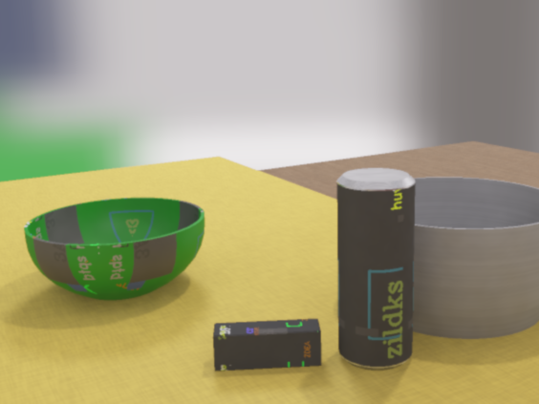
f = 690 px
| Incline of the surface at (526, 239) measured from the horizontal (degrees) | 89° |
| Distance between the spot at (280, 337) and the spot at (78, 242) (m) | 0.294m |
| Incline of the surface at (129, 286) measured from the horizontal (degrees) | 49° |
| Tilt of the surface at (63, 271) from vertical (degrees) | 18° |
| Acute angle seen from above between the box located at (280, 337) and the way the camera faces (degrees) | 89° |
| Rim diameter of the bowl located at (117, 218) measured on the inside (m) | 0.154m |
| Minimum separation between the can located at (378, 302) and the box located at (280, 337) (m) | 0.014m |
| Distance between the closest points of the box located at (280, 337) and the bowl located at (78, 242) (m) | 0.104m |
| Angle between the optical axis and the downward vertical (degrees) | 76° |
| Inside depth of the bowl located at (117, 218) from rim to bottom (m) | 0.061m |
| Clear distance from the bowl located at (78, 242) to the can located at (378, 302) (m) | 0.160m |
